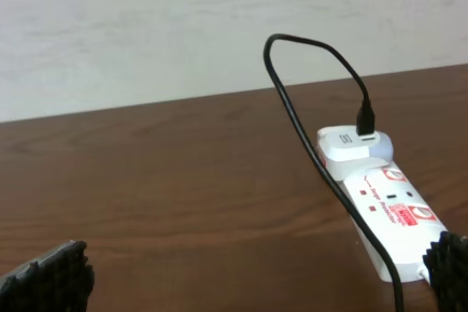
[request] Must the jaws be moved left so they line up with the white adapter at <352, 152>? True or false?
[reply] false
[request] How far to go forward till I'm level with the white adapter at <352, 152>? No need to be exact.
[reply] 10 in
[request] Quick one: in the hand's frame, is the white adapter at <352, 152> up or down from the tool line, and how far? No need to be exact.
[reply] down by 3 in
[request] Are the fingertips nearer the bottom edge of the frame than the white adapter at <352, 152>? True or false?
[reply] true
